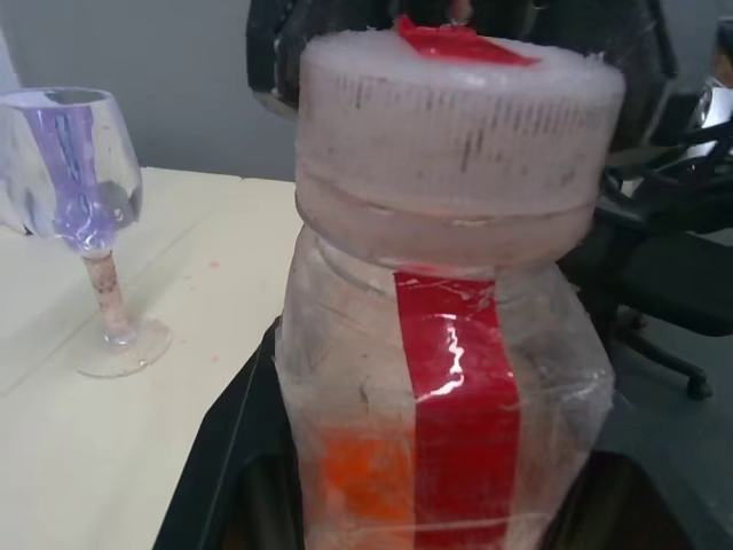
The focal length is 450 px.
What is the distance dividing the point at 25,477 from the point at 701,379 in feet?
3.833

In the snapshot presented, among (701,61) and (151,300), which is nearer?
(701,61)

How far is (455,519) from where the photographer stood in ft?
0.192

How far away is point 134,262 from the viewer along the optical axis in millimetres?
430

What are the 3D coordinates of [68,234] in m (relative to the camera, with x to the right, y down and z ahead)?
(-0.174, -0.027, 0.259)

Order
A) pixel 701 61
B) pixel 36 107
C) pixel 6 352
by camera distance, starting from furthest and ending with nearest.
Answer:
pixel 6 352 > pixel 36 107 > pixel 701 61

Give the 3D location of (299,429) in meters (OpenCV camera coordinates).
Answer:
(-0.009, 0.020, 0.060)

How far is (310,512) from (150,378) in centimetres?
28.4

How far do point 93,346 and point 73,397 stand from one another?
0.048 m

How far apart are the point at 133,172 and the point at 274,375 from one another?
26.2 centimetres

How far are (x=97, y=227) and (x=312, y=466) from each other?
10.29 inches

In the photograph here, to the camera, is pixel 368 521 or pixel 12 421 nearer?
pixel 368 521

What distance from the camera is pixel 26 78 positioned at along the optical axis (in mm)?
717

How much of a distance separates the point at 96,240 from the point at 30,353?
0.389 ft

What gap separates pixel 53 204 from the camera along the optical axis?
247 millimetres

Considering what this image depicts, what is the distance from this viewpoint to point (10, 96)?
0.787ft

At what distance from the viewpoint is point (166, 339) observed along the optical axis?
1.106 feet

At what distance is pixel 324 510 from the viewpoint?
0.061m

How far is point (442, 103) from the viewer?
0.056 metres

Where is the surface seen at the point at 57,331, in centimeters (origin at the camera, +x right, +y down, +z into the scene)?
(-23.6, 3.9, 34.0)

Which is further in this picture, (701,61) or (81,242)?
(81,242)

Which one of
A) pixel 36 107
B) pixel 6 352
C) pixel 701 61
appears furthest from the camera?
pixel 6 352

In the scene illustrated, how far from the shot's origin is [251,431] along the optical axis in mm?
60
